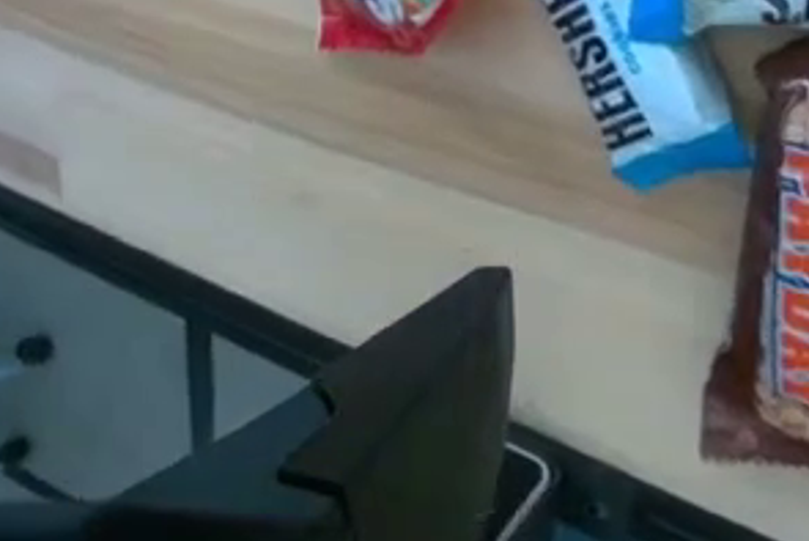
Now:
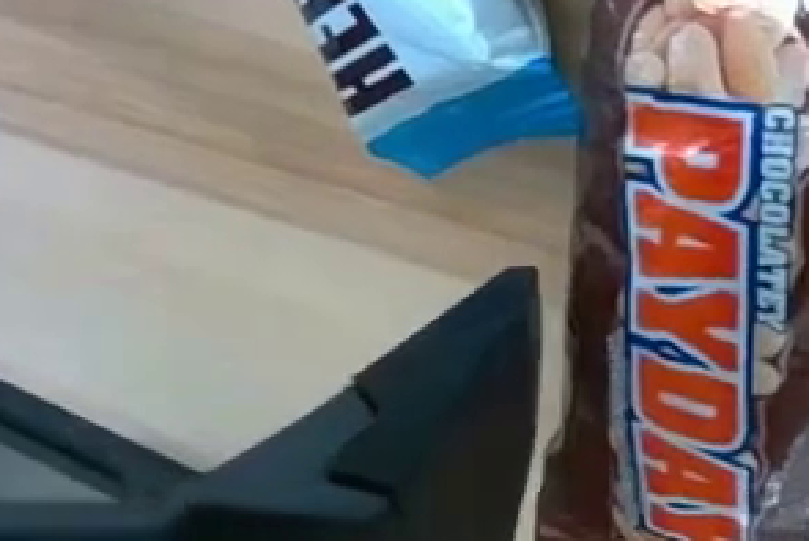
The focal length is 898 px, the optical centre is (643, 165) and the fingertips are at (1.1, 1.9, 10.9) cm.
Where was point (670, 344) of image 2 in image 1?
[800, 279]
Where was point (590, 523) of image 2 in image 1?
[739, 398]
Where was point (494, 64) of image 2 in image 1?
[703, 126]
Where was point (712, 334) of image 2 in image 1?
out of view
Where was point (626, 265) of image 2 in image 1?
[777, 235]
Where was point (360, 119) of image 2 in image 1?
[615, 153]
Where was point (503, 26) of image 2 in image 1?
[708, 105]
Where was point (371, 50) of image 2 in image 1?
[630, 115]
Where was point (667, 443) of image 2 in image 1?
[796, 337]
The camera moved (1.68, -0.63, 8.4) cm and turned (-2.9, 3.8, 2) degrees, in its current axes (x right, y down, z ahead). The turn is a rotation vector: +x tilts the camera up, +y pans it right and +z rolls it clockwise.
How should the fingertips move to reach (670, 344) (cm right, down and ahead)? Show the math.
In image 1: (800, 279)
Lens distortion: small
Corrected for the turn = (800, 279) rotated by (2.9, -3.8, -2) degrees = (742, 228)
Parallax in y = 228 - 344 = -116 px
Pixels from centre = 228 - 165 = 63 px
Depth = (focal length * move down - pixels from centre * move ahead) / parallax = (898 * (-0.63) - 63 * 8.4) / (-116) = (-565.74 - 529.2) / (-116) = -1094.94 / (-116) = 9.4 cm
Right of the camera = (x - centre x) * depth / focal length = (670 - 643) * 9.4 / 898 = 0.3 cm
Down from the camera = (y - centre y) * depth / focal length = (344 - 165) * 9.4 / 898 = 1.9 cm
From the fingertips = (right, down, depth) - fingertips = (0.3, 1.9, 9.4) - (1.1, 1.9, 10.9) = (-0.8, 0.0, -1.5) cm
Between the fingers? yes
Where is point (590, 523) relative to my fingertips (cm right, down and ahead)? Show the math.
In image 1: (739, 398)
Lens distortion: small
Corrected for the turn = (739, 398) rotated by (2.9, -3.8, -2) degrees = (685, 347)
Parallax in y = 347 - 523 = -176 px
Pixels from centre = 347 - 165 = 182 px
Depth = (focal length * move down - pixels from centre * move ahead) / parallax = (898 * (-0.63) - 182 * 8.4) / (-176) = (-565.74 - 1528.8) / (-176) = -2094.54 / (-176) = 11.9 cm
Right of the camera = (x - centre x) * depth / focal length = (590 - 643) * 11.9 / 898 = -0.7 cm
Down from the camera = (y - centre y) * depth / focal length = (523 - 165) * 11.9 / 898 = 4.7 cm
From the fingertips = (right, down, depth) - fingertips = (-0.7, 4.7, 11.9) - (1.1, 1.9, 10.9) = (-1.8, 2.8, 1.0) cm
Between the fingers? no
